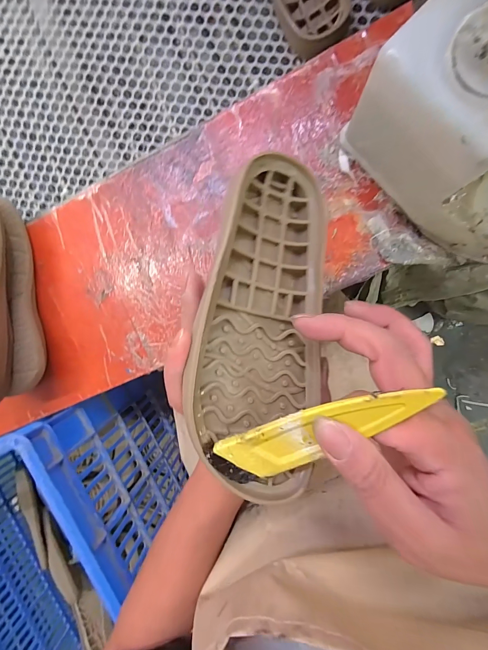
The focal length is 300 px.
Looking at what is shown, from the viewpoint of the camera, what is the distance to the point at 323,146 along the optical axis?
0.327 m

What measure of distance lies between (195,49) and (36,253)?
1.070 ft

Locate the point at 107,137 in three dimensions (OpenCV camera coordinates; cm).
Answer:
(-18.2, -25.1, 39.9)

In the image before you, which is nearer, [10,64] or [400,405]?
[400,405]

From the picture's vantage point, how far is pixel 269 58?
0.364m

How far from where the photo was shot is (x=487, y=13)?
19.5 centimetres

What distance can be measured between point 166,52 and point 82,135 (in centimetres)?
15.1

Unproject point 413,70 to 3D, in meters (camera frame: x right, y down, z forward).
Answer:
(0.118, -0.178, 0.208)

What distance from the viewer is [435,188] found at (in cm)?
26.6

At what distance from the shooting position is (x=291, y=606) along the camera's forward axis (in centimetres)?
15.0

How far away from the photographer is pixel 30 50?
0.399 meters

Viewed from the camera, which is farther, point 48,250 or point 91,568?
point 48,250

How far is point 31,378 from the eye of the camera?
1.138ft

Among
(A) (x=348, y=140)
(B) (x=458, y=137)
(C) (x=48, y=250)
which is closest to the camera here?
(B) (x=458, y=137)

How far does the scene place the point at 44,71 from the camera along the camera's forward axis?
15.66 inches

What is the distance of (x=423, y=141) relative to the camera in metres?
0.238

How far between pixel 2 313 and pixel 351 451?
376 mm

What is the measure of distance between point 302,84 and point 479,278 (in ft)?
2.229

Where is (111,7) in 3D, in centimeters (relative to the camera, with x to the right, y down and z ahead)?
(-16.8, -40.4, 37.9)

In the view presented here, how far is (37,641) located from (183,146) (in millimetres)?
972

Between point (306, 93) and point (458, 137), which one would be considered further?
point (306, 93)

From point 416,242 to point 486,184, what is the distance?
0.074 m

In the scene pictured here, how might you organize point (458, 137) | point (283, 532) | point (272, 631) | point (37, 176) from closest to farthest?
point (272, 631) < point (458, 137) < point (283, 532) < point (37, 176)
